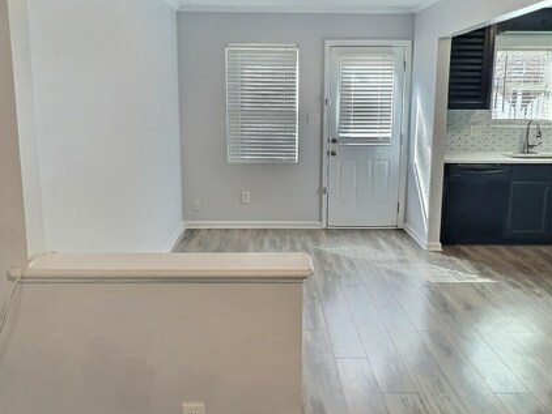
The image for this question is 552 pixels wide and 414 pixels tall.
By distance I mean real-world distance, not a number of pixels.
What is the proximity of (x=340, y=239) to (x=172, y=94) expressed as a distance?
238cm

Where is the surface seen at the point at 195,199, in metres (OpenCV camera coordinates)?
(-0.94, -0.11, 4.64)

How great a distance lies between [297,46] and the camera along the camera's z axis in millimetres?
4229

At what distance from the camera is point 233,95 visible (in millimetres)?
4339

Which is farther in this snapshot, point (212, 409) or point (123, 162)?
point (123, 162)

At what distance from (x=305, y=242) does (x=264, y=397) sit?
2.91 m

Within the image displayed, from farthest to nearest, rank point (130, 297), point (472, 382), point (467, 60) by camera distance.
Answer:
point (467, 60) > point (472, 382) > point (130, 297)

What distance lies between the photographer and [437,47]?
3.66m

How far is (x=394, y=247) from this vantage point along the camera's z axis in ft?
13.7

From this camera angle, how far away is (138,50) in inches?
114

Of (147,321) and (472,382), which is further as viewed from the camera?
(472,382)

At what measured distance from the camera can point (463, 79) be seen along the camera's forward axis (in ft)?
13.2

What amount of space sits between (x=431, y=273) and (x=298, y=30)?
283 centimetres

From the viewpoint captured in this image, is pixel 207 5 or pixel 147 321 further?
pixel 207 5

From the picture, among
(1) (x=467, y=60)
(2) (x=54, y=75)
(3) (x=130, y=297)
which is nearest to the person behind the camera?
(3) (x=130, y=297)

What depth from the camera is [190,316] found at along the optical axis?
1367mm

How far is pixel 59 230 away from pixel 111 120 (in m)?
0.86

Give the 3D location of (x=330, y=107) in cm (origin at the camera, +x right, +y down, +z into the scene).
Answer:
(62, -114, 440)

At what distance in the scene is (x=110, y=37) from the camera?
91.4 inches

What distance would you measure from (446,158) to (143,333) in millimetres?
3490

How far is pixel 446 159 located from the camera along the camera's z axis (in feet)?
12.9

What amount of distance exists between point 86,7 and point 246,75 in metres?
2.43

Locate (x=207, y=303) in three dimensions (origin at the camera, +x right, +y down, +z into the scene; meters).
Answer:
(-0.23, 0.31, 1.35)
